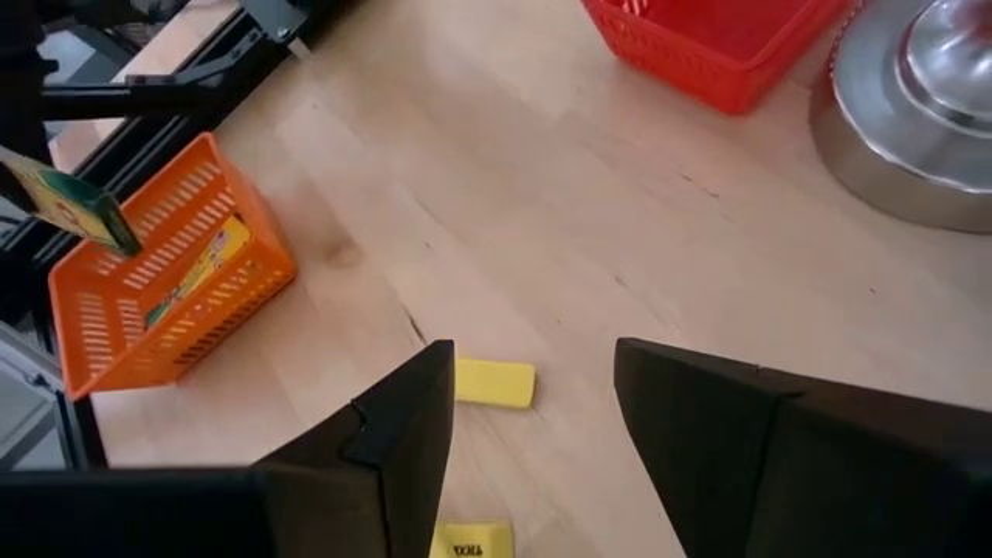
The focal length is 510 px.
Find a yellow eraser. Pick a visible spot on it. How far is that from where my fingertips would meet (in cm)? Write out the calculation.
Where the fingertips would meet: pixel (543, 364), depth ≈ 10.9 cm
Yellow eraser: pixel (490, 382), depth ≈ 25.8 cm
Ahead = object depth - fingertip depth = 25.8 - 10.9 = 14.9 cm
Right of the fingertips ≈ -1.2 cm
Down from the fingertips ≈ 3.4 cm
Distance = √(ahead² + right² + down²) = √(14.9² + (-1.2)² + 3.4²) = 15.3 cm
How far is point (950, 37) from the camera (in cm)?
20.1
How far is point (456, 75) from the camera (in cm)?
35.2
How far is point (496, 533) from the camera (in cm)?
23.2
